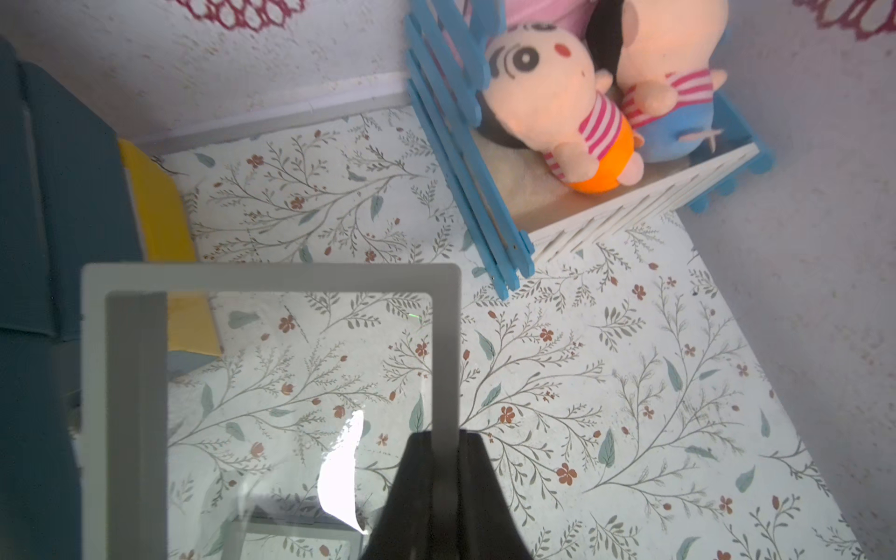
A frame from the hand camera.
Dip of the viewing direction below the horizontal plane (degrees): 73
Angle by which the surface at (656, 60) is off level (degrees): 70
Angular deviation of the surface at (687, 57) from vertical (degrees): 31
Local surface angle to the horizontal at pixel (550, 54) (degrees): 4
